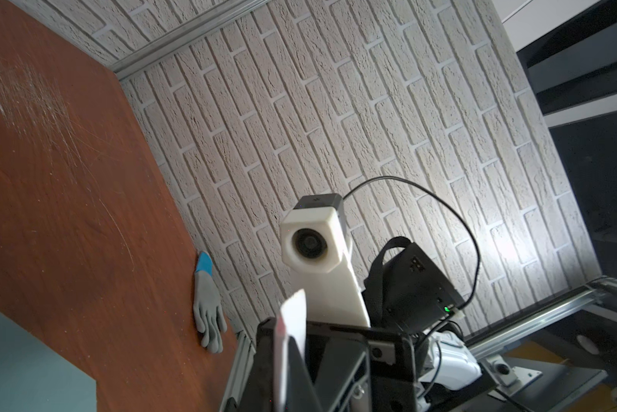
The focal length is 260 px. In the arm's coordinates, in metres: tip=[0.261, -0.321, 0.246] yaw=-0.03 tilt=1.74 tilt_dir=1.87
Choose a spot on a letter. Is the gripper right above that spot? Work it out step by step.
Letter: at (291, 327)
Where the gripper would land: below the image
Offset right in the image ≈ -0.006 m
Offset up in the image ≈ -0.003 m
Image right, in the arm's axes = (cos(yaw), sin(yaw)) = (cos(-0.03), sin(-0.03)) = (1.000, -0.030)
Image up, in the arm's axes = (-sin(yaw), cos(yaw)) = (0.030, 1.000)
Move = offset right × image right + offset up × image up = -0.006 × (1.000, -0.030) + (-0.003) × (0.030, 1.000) = (-0.006, -0.003) m
Goal = tip + move = (0.261, -0.321) + (-0.006, -0.003) = (0.255, -0.324) m
Length of the move = √((-0.006)² + (-0.003)²) = 0.007 m
Lined up (within 0.02 m)? 0.007 < 0.02, so yes
